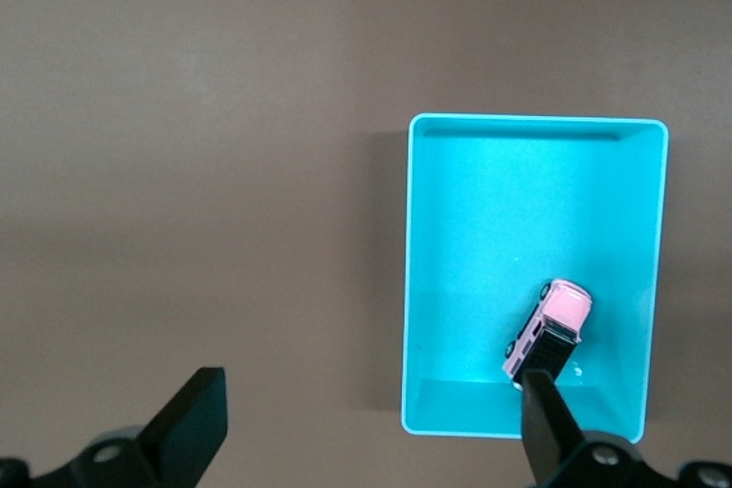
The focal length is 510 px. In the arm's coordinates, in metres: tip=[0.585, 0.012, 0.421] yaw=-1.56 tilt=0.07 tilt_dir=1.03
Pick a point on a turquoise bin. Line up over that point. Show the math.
Turquoise bin: at (521, 202)
Spot straight below the gripper: (422, 222)
Gap right in the image ~ 0.112 m
Gap up in the image ~ 0.020 m
Image right, in the arm's axes = (cos(yaw), sin(yaw)) = (cos(-1.56), sin(-1.56)) = (0.011, -1.000)
Image up, in the arm's axes = (-sin(yaw), cos(yaw)) = (1.000, 0.011)
Move = gap right * image right + gap up * image up = 0.112 * (0.011, -1.000) + 0.020 * (1.000, 0.011) = (0.021, -0.112) m
New position = tip + move = (0.585, 0.012) + (0.021, -0.112) = (0.606, -0.100) m
Length of the move = sqrt(0.021**2 + (-0.112)**2) = 0.114 m
Already lined up (within 0.02 m)? 0.114 >= 0.02, so no
